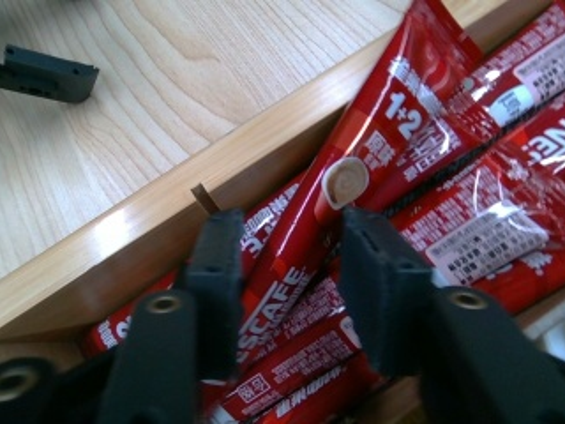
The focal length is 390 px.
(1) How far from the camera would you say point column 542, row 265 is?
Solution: roughly 88 millimetres
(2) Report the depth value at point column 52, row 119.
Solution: roughly 198 millimetres
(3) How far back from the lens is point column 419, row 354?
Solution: roughly 68 millimetres
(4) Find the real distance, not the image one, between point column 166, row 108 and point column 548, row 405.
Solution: roughly 188 millimetres
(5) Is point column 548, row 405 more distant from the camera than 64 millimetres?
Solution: nope
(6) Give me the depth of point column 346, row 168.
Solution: roughly 100 millimetres
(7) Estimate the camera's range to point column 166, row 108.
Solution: roughly 193 millimetres
